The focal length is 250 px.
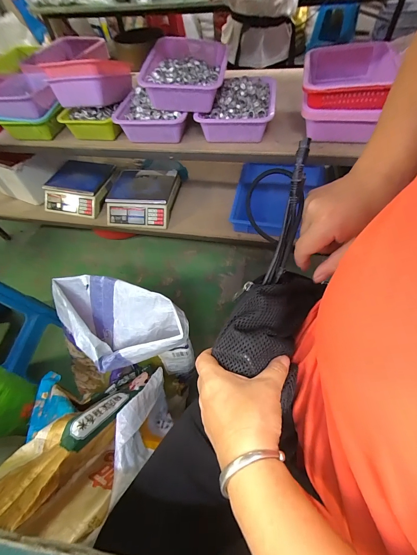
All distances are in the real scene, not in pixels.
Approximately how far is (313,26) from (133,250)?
2184mm

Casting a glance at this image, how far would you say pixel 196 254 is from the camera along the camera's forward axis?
1.32m

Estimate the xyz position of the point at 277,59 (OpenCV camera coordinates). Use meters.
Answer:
(0.320, -1.019, 1.185)

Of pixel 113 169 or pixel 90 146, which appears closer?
pixel 90 146

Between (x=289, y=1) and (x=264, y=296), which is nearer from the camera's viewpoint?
(x=264, y=296)

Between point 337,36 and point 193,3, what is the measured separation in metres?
1.43

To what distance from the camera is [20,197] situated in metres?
1.30

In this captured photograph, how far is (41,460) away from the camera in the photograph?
357 mm

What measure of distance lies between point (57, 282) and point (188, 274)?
2.249 ft

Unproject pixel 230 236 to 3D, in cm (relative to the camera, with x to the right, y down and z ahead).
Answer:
(9.4, -17.5, 108.9)

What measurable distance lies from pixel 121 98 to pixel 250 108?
43.5 cm

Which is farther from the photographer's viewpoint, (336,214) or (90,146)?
(90,146)

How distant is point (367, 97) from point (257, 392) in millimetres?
725

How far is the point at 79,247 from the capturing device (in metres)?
1.28

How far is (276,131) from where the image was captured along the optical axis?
29.55 inches

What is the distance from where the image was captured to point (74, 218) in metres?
1.20

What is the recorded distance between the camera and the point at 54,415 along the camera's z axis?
1.510ft

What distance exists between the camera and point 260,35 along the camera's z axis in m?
1.06

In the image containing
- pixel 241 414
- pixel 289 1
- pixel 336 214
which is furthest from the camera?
pixel 289 1

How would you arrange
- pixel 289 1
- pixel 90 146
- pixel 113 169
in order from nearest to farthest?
1. pixel 90 146
2. pixel 289 1
3. pixel 113 169

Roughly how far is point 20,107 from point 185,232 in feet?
2.18

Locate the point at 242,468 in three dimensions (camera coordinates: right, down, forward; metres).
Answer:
(0.023, 0.131, 0.174)

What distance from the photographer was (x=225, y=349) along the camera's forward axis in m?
0.27
